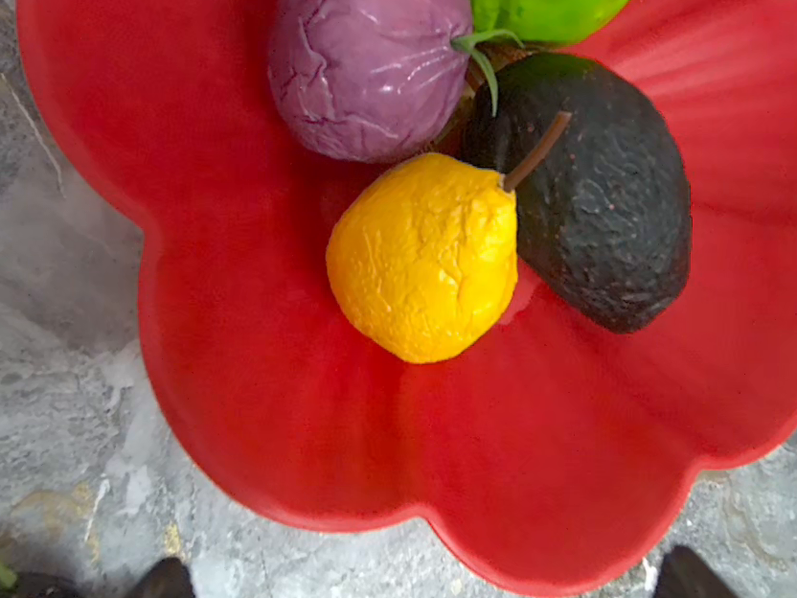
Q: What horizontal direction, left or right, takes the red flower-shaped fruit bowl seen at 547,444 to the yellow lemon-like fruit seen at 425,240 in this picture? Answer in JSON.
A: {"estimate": "left"}
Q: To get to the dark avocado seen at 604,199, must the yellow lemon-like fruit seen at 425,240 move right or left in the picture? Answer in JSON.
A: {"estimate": "right"}
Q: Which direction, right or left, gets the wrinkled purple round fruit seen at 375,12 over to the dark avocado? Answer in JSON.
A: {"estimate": "right"}
